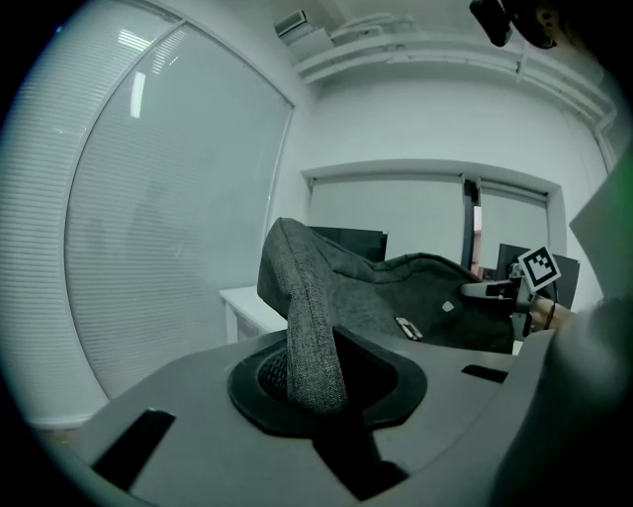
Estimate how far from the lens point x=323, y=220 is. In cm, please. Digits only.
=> 132.9
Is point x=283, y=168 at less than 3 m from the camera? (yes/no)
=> yes
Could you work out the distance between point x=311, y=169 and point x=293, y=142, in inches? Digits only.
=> 12.1
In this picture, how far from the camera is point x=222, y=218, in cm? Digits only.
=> 81.4
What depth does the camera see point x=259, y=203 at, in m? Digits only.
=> 1.020
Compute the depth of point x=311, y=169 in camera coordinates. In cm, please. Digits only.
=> 124.0
